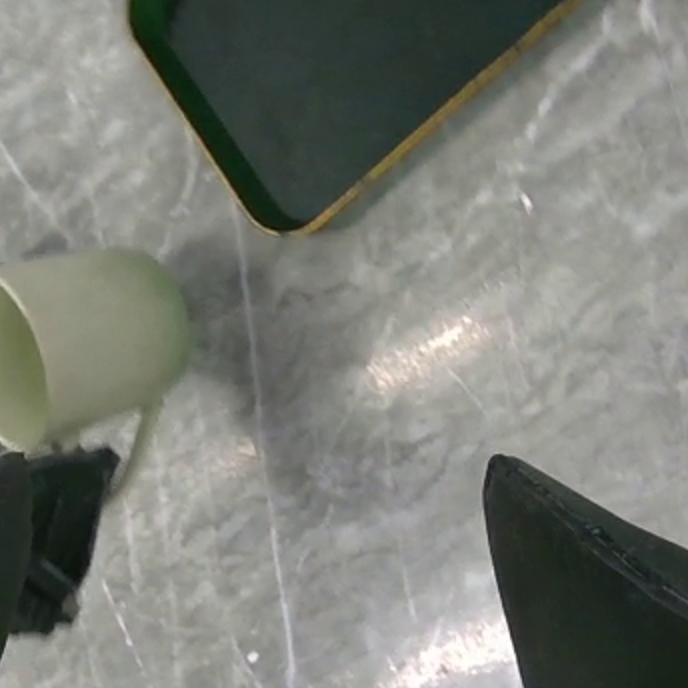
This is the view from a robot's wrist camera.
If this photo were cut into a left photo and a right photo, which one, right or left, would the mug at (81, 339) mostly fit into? left
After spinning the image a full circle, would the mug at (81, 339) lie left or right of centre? left
